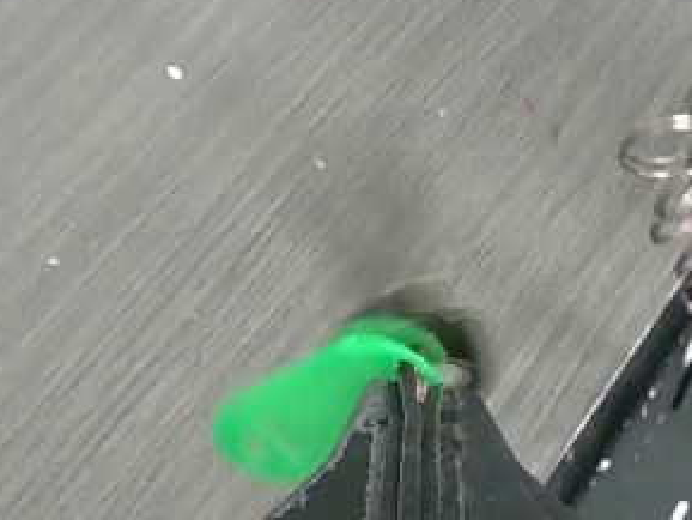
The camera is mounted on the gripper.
The camera's distance to the surface at (374, 104) comes out to 342 millimeters.
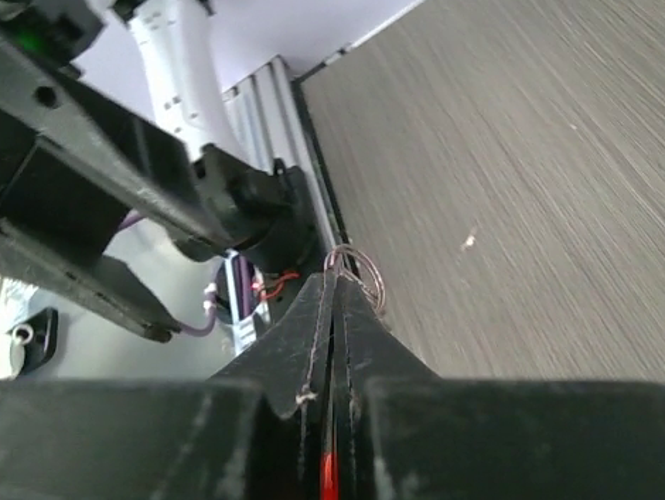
The camera's distance to the surface at (512, 231) comes out to 431 millimeters.
